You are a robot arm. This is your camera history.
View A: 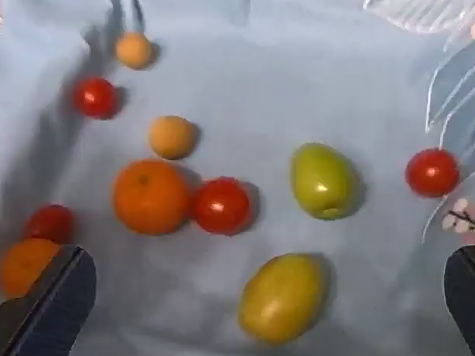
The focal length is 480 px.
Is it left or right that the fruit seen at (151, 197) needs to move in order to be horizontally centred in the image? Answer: right
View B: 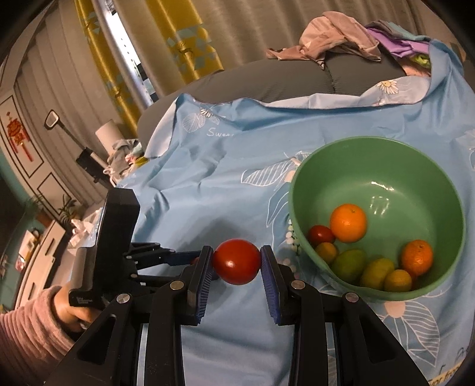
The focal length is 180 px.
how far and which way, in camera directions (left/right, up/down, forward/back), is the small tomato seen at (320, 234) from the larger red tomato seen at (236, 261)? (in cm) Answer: right: 9.5; up: 0.0; forward: 8.3
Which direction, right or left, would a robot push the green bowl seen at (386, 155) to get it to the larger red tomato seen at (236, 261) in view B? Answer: left
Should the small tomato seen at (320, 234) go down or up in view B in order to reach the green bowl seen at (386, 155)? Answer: up
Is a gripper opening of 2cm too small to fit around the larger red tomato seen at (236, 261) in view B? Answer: yep
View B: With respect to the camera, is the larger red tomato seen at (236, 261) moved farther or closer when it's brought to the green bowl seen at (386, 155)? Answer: farther
